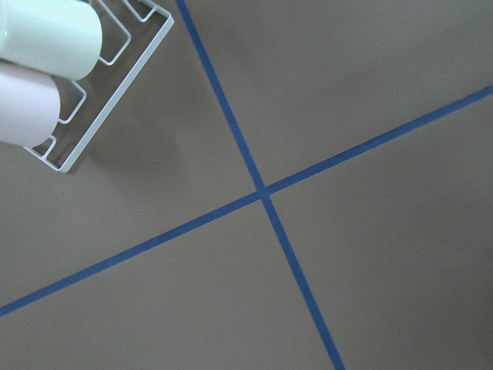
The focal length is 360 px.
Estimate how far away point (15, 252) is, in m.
0.42
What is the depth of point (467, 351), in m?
0.35
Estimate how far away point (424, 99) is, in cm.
39.1
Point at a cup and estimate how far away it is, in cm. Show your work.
Pixel: (29, 96)
Edges: (30, 69), (30, 146)
Apparent span = 146 - 69 = 77 px
True span ≈ 7.2 cm
Depth = focal length * true span / apparent span = 360 * 7.2 / 77 = 33.7 cm
